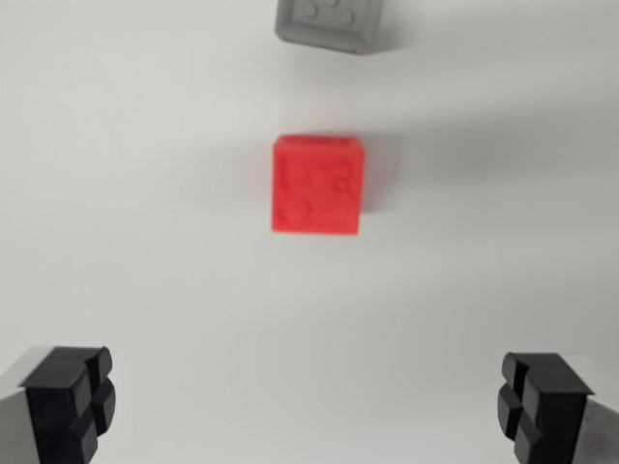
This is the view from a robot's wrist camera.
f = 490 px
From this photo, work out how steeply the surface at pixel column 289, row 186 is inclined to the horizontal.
6 degrees
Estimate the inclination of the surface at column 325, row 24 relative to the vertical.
87 degrees
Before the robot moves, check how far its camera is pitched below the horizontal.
73 degrees
